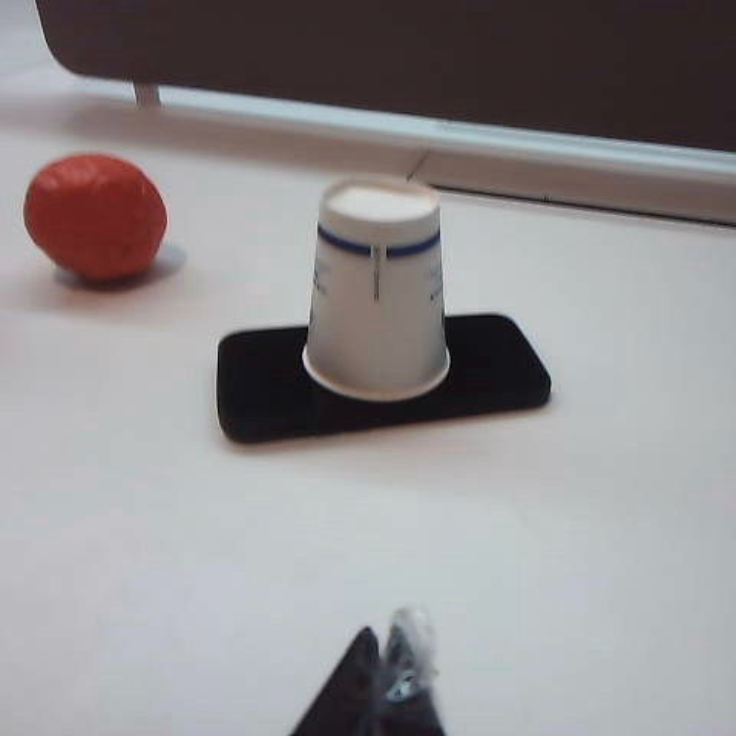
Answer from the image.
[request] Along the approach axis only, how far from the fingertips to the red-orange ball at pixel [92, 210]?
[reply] Roughly 12.3 inches ahead of the tips.
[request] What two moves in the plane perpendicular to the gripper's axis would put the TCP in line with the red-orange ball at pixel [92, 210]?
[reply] Move the gripper 7.8 inches left and 1.9 inches down.
